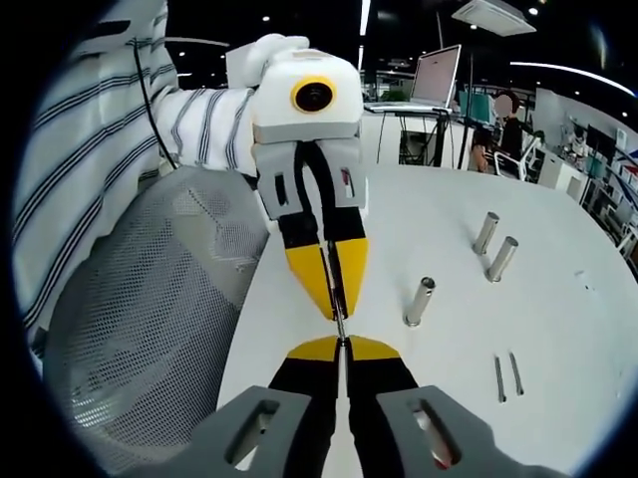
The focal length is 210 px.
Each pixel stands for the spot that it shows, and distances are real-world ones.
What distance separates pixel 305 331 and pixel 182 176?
0.26 meters

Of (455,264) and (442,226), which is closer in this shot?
(455,264)

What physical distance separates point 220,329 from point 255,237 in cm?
15.5

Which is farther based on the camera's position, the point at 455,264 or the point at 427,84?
the point at 427,84

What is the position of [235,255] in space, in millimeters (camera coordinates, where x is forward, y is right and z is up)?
(286, -141, -17)

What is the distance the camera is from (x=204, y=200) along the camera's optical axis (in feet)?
0.85

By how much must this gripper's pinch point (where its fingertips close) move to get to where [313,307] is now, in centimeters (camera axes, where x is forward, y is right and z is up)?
(9.5, -2.4, -0.7)

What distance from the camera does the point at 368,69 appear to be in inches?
141.00

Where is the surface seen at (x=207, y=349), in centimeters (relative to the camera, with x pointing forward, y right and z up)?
(19.5, -14.7, -12.5)

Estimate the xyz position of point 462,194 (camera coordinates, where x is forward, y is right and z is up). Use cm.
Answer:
(40.9, 29.6, 11.2)

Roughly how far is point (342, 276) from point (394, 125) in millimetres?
2025

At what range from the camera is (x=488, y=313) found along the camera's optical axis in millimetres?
189

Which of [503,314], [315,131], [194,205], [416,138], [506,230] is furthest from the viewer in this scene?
[416,138]

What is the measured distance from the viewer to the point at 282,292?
0.24 meters

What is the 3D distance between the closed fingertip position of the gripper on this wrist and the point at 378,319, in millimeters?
91

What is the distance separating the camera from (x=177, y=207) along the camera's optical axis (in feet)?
0.71

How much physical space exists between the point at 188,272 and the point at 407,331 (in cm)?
25.9

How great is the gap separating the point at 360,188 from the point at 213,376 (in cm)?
25.3

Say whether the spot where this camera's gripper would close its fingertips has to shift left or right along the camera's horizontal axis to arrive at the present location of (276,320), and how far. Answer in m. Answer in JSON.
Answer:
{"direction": "left", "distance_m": 0.063}

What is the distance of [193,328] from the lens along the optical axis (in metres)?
0.19

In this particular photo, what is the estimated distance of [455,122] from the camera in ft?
5.24

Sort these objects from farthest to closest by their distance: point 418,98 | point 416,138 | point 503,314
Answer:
point 416,138 → point 418,98 → point 503,314

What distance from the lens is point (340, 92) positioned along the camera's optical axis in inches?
4.05

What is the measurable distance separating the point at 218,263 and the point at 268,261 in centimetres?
7.1

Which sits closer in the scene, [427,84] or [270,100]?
[270,100]

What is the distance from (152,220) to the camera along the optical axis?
0.18 meters

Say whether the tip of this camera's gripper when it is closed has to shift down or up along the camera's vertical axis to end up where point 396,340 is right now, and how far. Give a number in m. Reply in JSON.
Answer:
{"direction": "down", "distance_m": 0.032}
